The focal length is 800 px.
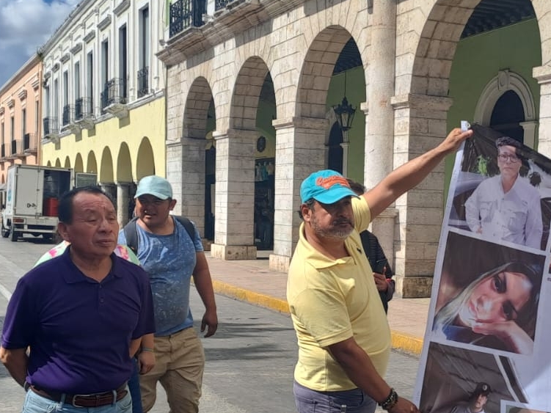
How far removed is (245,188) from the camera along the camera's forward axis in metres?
19.9

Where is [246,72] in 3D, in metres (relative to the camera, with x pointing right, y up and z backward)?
(-0.65, 3.16, -19.26)

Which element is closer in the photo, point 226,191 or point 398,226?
point 398,226

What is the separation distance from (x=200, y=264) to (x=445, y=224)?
1.89 meters

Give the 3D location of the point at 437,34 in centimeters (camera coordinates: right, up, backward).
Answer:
(244, 260, -1198)

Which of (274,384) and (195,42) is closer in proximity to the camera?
(274,384)

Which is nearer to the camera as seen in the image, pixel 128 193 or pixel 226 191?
pixel 226 191

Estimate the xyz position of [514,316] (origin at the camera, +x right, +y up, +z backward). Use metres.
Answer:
(1.01, -0.46, -3.28)

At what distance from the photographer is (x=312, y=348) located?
10.2 feet

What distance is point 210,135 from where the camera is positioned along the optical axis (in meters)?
21.0

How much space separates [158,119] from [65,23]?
17129 mm

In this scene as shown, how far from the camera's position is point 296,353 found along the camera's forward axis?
8.91m

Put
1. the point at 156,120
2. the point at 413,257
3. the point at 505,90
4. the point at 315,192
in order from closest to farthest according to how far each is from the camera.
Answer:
the point at 315,192, the point at 413,257, the point at 505,90, the point at 156,120

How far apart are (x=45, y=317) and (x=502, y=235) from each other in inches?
72.9

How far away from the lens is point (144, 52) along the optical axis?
28.3 metres

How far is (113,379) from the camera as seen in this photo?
3066 mm

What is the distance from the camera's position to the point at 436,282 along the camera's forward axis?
329cm

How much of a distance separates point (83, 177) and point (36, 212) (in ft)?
9.25

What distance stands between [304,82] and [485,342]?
43.3 feet

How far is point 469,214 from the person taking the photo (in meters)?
3.33

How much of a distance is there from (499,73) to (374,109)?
386 centimetres

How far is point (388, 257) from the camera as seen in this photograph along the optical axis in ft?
43.1

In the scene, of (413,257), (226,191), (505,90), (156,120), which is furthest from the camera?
(156,120)
